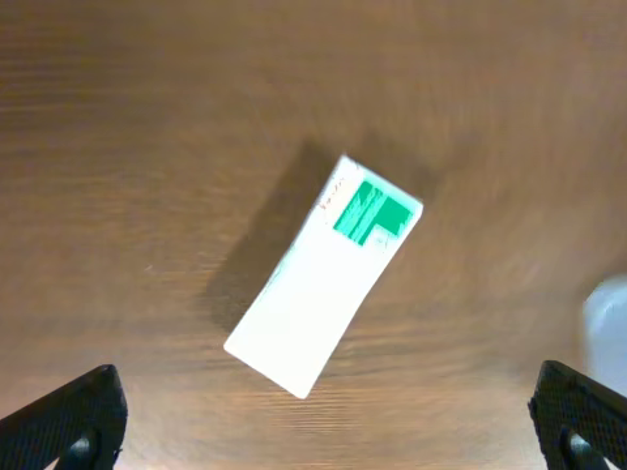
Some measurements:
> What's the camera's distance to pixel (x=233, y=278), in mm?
257
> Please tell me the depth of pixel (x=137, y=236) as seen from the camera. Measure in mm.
261
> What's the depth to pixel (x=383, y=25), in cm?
25.2
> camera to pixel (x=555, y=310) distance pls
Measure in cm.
24.3
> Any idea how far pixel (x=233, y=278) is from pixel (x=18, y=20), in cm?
20.7
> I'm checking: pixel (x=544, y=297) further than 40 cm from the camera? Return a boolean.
False
